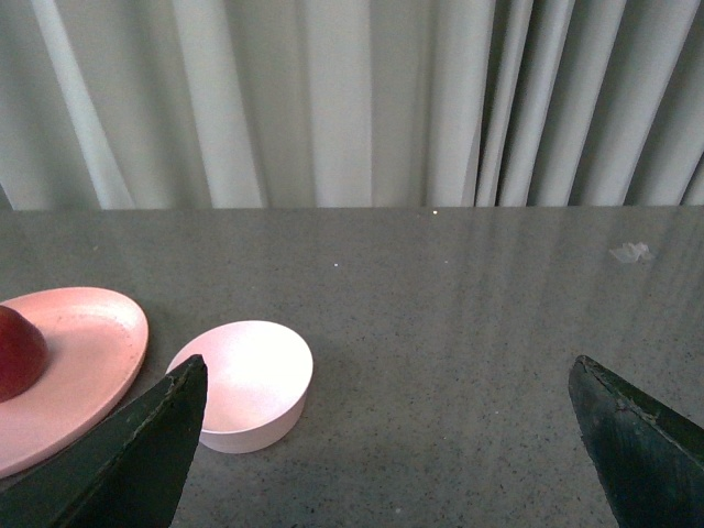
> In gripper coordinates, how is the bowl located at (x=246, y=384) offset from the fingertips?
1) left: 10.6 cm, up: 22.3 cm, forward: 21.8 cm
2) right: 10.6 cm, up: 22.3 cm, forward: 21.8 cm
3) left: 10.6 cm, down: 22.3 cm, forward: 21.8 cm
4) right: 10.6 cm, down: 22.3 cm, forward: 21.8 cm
3)
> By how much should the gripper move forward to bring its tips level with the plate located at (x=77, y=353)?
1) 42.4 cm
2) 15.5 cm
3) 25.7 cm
3)
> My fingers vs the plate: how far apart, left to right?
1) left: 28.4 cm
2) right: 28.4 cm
1)
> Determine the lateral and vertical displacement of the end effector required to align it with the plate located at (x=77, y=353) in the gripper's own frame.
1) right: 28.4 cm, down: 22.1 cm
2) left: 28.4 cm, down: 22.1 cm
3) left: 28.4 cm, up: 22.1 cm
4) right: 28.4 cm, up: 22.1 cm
2)
